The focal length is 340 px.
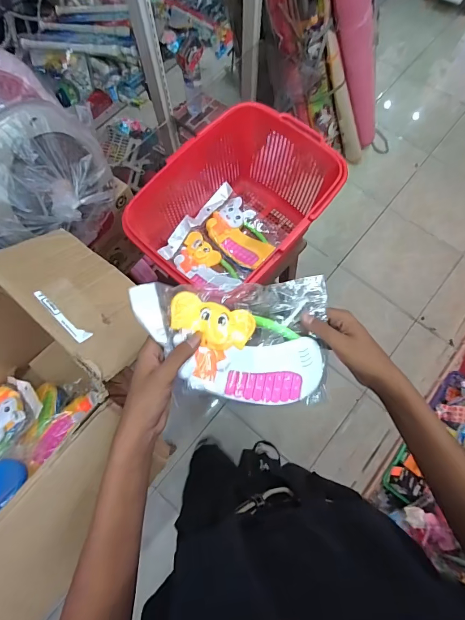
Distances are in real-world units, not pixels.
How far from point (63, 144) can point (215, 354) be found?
1.575 feet

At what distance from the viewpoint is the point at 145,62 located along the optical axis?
3.259 ft

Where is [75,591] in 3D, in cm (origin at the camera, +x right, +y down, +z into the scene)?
(-14.7, 26.4, 33.0)

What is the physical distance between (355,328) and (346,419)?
1039mm

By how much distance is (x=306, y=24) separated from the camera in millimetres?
1149

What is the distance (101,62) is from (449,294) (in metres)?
1.553

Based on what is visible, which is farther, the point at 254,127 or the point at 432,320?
the point at 432,320

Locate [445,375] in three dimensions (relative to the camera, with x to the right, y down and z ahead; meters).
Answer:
(0.821, 0.251, 1.352)

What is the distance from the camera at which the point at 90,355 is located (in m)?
0.439

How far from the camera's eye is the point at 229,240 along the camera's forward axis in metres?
0.798

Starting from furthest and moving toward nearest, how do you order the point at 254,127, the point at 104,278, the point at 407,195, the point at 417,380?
1. the point at 407,195
2. the point at 417,380
3. the point at 254,127
4. the point at 104,278

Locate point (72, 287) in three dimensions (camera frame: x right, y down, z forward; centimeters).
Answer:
(-22.7, -3.2, 48.5)

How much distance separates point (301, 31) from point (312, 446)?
149.5 centimetres

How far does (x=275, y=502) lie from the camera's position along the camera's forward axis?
1.564 feet

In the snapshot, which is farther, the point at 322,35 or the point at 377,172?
the point at 377,172

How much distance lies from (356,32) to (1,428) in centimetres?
160.2

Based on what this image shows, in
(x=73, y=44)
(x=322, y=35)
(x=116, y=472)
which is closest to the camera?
(x=116, y=472)

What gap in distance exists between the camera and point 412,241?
1.531m

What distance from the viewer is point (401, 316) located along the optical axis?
1.460 meters

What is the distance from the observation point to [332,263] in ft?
5.019

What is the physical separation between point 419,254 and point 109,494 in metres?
1.571

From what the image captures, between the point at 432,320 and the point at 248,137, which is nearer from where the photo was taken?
the point at 248,137

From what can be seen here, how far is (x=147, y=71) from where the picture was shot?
1.016 m
